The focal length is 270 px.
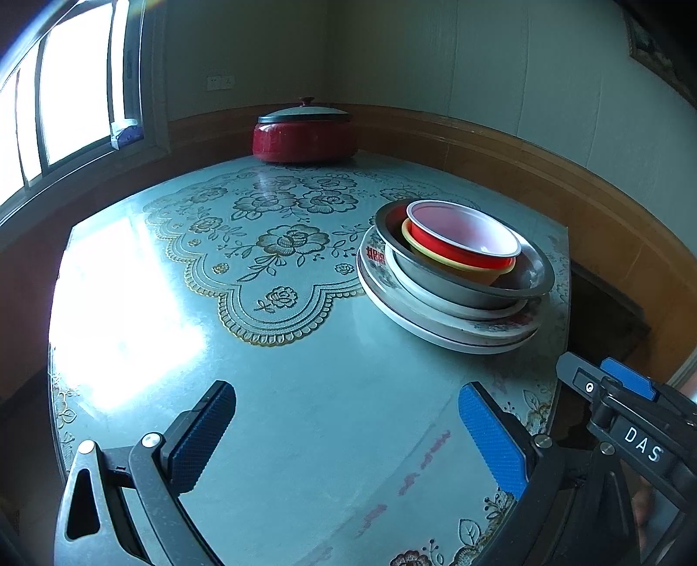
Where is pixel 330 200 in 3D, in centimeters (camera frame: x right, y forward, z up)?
(-3.0, 45.0, 18.4)

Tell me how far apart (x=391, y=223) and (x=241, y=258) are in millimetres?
182

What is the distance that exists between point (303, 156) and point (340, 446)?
0.69m

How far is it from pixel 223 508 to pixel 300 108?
0.85 m

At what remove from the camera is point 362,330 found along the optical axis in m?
0.23

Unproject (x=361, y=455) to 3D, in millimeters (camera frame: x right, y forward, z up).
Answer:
(9, 150, -97)

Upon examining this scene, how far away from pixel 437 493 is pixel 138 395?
0.763 ft

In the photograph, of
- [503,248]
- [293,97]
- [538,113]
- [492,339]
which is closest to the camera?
[492,339]

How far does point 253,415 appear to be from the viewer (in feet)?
0.54

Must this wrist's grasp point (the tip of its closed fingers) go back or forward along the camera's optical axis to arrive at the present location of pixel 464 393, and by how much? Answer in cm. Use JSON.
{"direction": "back", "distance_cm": 2.5}

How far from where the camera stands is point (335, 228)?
0.37 meters

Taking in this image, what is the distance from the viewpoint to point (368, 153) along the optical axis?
83.2cm

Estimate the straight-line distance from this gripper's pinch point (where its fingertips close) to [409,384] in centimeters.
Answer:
8.2

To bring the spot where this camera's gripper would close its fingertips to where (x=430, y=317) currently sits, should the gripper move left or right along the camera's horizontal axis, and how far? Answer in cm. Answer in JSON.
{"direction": "right", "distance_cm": 6.0}

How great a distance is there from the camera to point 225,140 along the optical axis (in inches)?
45.24

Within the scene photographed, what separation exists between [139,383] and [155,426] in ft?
0.15

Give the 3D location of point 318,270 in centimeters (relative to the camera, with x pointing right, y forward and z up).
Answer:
(-3.2, 29.2, 3.7)

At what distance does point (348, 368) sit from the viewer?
0.20 meters

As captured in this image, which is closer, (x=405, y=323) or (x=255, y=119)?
(x=405, y=323)

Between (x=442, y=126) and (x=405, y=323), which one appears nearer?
(x=405, y=323)

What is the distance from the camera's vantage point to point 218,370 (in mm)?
189

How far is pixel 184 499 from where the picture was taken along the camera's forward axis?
11.1cm

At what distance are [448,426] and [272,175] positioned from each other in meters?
0.62

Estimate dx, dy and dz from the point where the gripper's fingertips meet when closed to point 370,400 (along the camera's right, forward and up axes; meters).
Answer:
(0.016, 0.050, -0.034)

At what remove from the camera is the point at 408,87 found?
112.5cm

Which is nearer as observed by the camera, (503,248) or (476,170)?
(503,248)

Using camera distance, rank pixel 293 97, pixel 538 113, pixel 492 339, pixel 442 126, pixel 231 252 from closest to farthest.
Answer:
pixel 492 339, pixel 231 252, pixel 538 113, pixel 442 126, pixel 293 97
